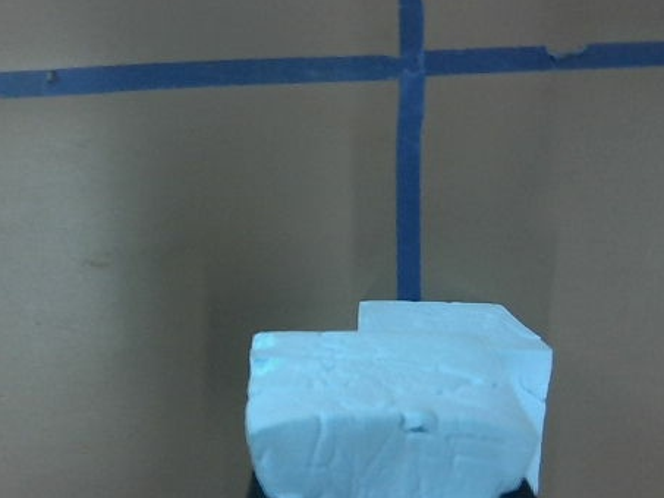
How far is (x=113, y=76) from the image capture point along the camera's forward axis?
0.854 ft

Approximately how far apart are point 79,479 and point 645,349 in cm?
25.2

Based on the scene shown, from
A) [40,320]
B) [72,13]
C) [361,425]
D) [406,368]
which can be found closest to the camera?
[361,425]

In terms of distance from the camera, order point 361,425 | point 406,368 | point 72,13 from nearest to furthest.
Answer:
point 361,425 < point 406,368 < point 72,13

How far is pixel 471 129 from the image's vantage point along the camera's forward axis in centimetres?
27.3

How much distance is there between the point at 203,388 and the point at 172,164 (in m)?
0.095

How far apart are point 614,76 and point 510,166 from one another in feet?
0.177

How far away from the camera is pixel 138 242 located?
0.274 metres

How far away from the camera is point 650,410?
0.996ft

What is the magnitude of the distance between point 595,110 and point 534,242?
0.058 meters

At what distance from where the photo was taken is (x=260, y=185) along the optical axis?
272 millimetres

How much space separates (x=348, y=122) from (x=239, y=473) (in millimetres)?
158

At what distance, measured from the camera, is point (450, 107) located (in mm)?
271

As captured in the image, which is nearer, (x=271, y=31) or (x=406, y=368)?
(x=406, y=368)

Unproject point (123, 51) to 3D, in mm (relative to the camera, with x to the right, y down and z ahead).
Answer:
(-79, -75, 259)

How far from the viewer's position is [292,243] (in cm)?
27.8

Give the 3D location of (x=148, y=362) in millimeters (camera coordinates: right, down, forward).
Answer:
(-77, 48, 285)

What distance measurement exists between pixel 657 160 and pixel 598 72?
1.76 inches

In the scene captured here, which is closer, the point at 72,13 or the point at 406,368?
the point at 406,368

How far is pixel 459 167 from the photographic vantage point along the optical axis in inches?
10.86

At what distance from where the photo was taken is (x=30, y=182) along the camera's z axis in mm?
266

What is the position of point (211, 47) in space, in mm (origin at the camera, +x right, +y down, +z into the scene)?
(-46, -77, 260)

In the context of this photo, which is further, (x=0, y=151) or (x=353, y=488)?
(x=0, y=151)
